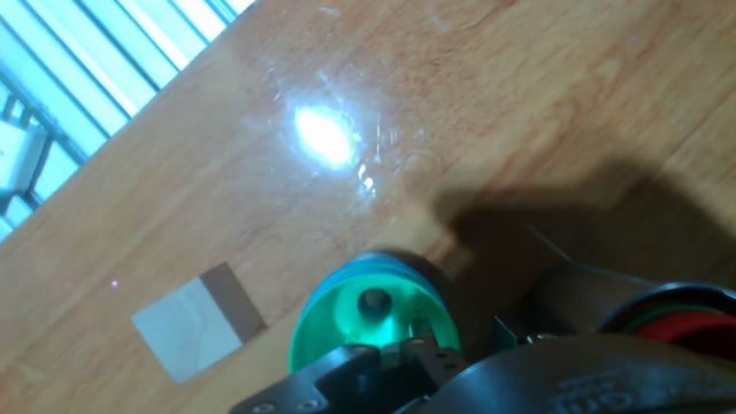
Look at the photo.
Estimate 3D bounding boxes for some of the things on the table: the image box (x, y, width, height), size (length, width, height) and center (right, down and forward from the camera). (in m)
- wooden block: [132, 263, 134, 120], [0.053, 0.049, 0.051], [-0.103, 0.070, 0.332] m

